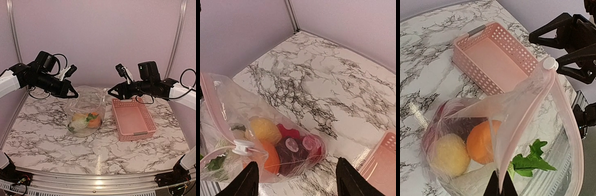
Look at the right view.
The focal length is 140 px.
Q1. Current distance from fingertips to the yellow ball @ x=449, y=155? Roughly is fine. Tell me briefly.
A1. Straight-line range from the fingertips to the yellow ball @ x=449, y=155: 0.12 meters.

